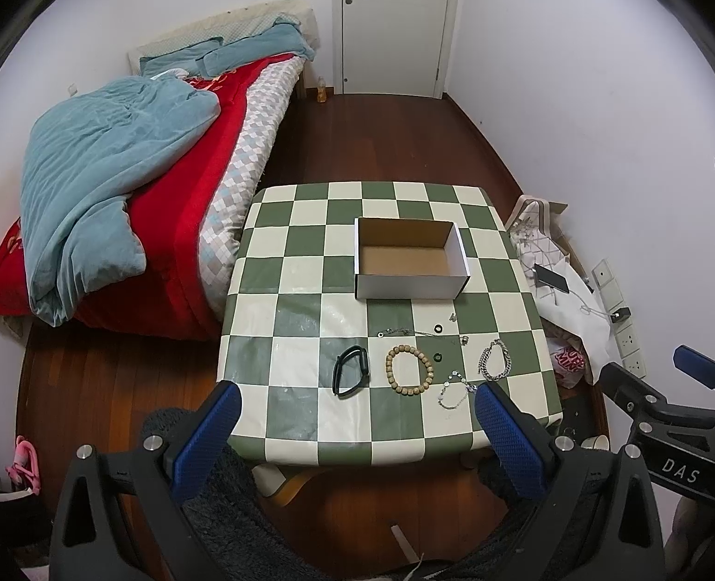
What's the distance to the spot at column 401, row 357 from the camera position? Give it in meters. Number only.
0.428

From this vantage point, how far off is the spot at column 578, row 409? Give it in meters. Number only.
0.741

What's the as-the-crow-flies distance from the spot at column 353, row 93 to the spot at column 427, row 391? Give it in meters. Number only.
2.457

If you measured straight from the spot at column 578, row 409 to the spot at column 300, row 152 with a ruler, what would you get? Give it in meters. Number only.
1.834

Depth estimate for the spot at column 427, row 391, please. Give it in meters. Number only.
0.400

what depth is the spot at column 264, row 300 at
Give it in meters. Number only.
0.473

Please tell me the depth of the spot at column 300, row 152 as seen from the camera. Give it in meters. Number only.
1.488

